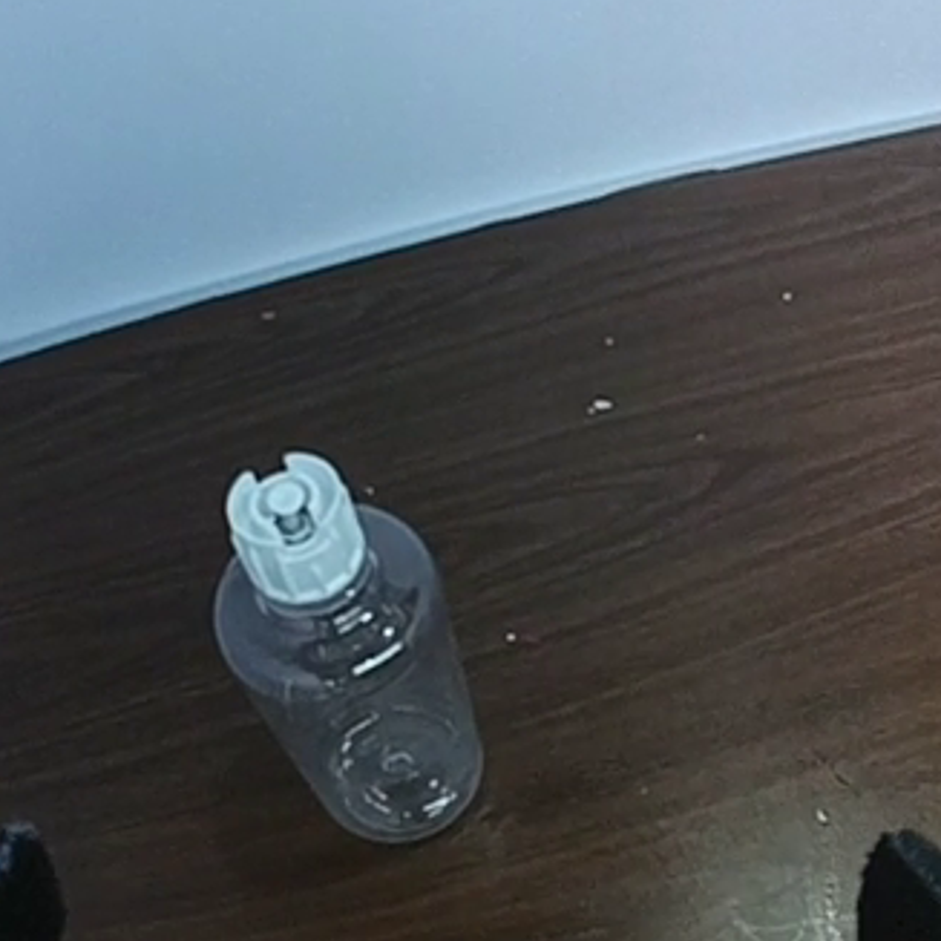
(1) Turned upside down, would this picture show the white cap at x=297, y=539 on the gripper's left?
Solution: No
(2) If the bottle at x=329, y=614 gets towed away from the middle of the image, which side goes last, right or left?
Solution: Right
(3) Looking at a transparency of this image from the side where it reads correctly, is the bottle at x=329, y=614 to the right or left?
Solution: Left
